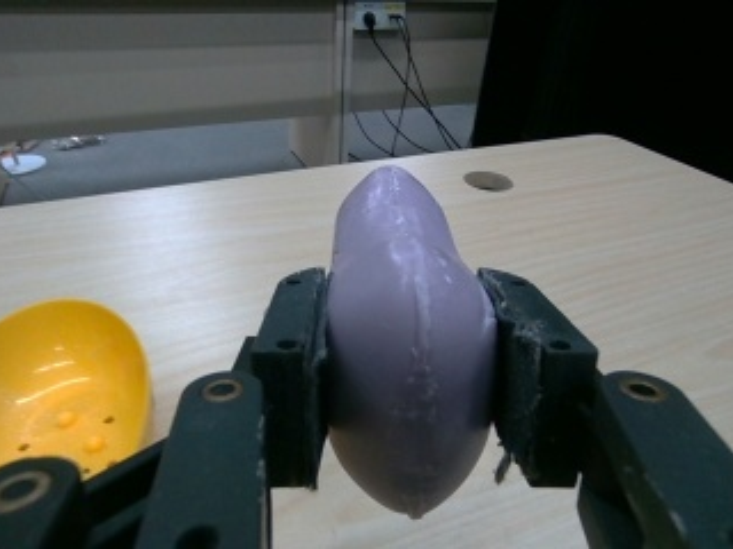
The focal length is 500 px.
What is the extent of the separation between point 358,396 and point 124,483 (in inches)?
1.40

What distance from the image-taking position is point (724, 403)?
27.5 cm

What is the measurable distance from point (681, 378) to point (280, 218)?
0.308 m

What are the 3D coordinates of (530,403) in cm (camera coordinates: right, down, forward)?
(2.5, 2.0, 7.7)

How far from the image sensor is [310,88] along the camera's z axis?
1789 millimetres

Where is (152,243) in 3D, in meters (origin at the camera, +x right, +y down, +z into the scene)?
(-0.163, -0.024, 0.377)

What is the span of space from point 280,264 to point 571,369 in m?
0.305

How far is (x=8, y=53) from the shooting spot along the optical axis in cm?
143.5

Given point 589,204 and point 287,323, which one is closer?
point 287,323

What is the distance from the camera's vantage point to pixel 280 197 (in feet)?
1.496

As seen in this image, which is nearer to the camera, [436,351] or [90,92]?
[436,351]

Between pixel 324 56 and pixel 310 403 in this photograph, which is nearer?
pixel 310 403

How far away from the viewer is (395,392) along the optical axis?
7.7 cm

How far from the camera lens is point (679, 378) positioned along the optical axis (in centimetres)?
28.8

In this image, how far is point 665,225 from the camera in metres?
0.458

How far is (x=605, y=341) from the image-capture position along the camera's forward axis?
313 millimetres

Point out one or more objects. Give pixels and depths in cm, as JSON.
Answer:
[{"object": "yellow half-shell", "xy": [24, 401], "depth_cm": 21.2}]

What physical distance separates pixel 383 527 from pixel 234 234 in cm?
26.0
